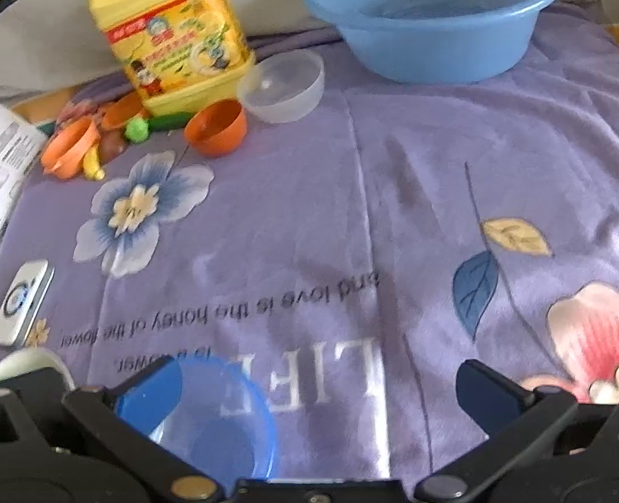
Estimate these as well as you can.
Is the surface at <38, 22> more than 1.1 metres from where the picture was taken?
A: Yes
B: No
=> B: No
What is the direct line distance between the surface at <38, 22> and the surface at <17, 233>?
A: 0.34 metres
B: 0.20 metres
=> A: 0.34 metres
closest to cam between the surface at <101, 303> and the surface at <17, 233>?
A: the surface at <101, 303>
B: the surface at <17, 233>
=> A: the surface at <101, 303>
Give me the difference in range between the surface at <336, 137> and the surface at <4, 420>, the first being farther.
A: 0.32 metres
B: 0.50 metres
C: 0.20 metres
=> A: 0.32 metres
